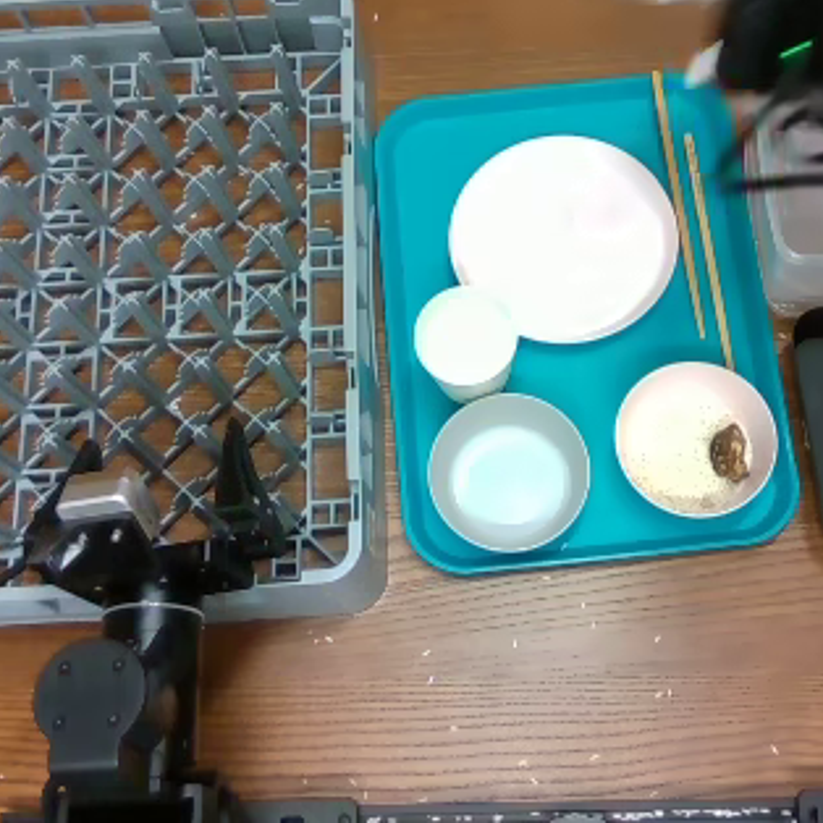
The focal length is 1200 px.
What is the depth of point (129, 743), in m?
0.60
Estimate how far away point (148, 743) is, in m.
0.62
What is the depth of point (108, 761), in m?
0.58
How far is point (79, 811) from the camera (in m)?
0.67
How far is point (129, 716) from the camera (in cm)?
58.9
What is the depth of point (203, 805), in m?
0.65
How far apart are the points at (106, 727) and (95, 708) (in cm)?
1.1
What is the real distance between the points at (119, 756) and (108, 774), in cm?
1.0
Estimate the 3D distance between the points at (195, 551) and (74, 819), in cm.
15.4
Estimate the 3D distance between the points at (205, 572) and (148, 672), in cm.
10.9
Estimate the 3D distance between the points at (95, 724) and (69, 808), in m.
0.10
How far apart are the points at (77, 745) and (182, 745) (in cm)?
9.1
